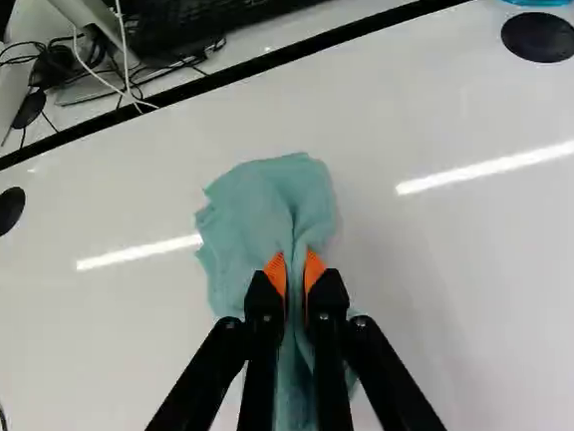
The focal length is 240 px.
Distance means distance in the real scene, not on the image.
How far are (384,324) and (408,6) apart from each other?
0.437 metres

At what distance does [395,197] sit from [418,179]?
1.29 inches

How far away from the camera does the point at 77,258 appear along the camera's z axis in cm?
33.1

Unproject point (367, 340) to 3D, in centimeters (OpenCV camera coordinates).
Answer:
(3.8, 6.0, 11.1)

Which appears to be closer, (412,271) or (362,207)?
(412,271)

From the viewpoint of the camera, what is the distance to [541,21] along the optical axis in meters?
0.286

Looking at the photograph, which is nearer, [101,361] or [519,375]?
[519,375]

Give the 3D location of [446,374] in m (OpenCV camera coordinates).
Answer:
(0.138, 0.137, 0.195)

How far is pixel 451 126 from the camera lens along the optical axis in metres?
0.271

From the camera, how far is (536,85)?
0.263 metres

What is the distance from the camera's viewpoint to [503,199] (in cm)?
23.2

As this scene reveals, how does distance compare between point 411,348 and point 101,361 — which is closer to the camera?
point 411,348

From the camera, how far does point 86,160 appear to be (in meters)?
0.394

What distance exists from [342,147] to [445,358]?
0.241 meters

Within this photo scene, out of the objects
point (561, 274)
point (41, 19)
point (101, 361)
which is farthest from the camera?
point (41, 19)

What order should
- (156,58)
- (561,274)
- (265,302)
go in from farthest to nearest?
(156,58)
(561,274)
(265,302)

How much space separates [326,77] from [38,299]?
0.505m

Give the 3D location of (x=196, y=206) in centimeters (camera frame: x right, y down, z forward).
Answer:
(-11.8, -1.2, 31.5)

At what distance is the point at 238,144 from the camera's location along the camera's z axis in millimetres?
333

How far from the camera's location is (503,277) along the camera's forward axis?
21.0 centimetres

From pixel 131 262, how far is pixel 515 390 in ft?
1.372

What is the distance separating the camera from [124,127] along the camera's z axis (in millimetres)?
398

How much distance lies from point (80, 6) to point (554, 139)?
60.7 centimetres
